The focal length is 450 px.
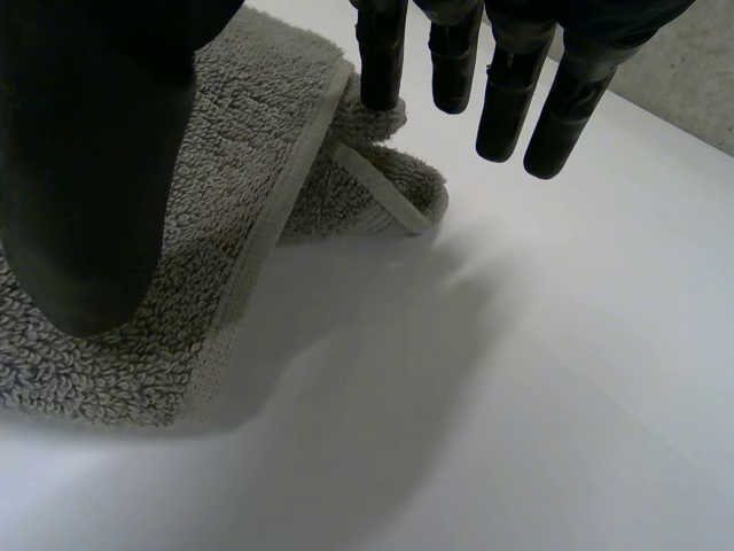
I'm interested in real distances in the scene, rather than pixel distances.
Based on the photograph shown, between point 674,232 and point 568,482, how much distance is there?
28.8cm

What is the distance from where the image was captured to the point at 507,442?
0.855ft

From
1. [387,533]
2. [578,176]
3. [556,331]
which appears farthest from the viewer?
[578,176]

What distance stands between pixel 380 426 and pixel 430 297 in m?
0.10

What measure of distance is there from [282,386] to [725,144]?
609 millimetres

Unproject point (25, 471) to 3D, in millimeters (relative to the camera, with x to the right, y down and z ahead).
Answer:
(-160, 94, 212)

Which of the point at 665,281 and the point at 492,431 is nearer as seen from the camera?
the point at 492,431

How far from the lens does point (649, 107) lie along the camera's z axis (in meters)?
0.58

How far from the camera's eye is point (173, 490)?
218mm

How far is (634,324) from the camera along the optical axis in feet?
1.11

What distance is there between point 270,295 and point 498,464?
0.556 ft

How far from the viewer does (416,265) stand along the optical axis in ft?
1.10

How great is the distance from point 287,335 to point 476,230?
18.1cm

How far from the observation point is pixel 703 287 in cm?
37.8

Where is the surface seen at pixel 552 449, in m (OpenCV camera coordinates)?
(0.110, 0.104, 0.262)

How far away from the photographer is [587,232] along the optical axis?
394 millimetres

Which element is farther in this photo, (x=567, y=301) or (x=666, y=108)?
(x=666, y=108)

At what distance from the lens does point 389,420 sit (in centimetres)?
25.7

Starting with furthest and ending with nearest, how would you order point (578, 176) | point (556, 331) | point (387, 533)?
point (578, 176)
point (556, 331)
point (387, 533)

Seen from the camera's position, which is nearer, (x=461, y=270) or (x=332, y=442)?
(x=332, y=442)

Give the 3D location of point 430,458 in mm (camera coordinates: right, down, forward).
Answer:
(37, 102, 247)

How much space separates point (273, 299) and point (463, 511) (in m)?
0.16

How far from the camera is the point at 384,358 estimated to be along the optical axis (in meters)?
0.28
